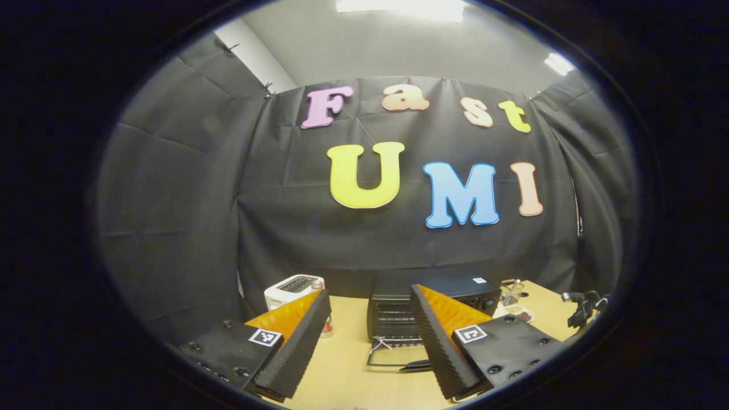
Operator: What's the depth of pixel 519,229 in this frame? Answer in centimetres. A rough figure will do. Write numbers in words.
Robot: sixty-five centimetres
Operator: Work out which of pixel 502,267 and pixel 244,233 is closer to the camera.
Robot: pixel 502,267
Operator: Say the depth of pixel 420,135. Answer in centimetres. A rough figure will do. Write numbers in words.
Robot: eighty-one centimetres
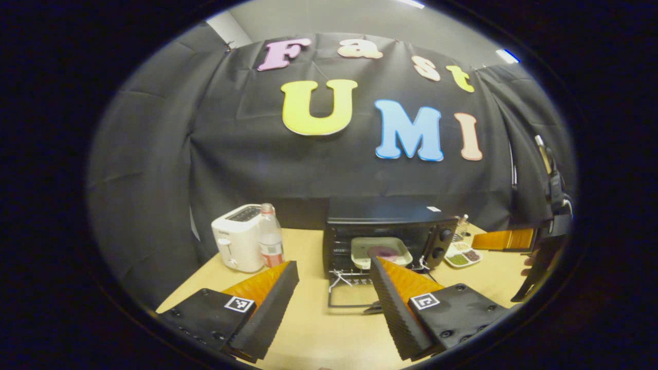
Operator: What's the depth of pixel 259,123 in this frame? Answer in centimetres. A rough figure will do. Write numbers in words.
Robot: sixty-five centimetres
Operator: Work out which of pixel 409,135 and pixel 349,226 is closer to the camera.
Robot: pixel 349,226
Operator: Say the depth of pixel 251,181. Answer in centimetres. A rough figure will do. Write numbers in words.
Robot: sixty-nine centimetres
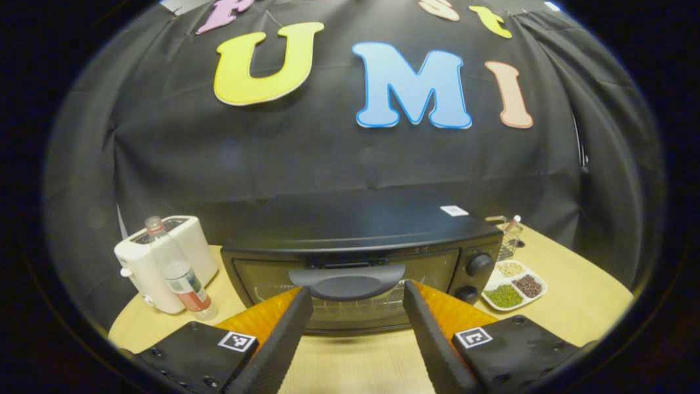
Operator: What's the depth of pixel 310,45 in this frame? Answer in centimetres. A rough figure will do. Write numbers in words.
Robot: forty-six centimetres
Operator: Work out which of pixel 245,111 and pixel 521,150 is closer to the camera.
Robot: pixel 245,111
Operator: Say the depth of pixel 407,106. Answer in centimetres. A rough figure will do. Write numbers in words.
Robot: fifty-one centimetres
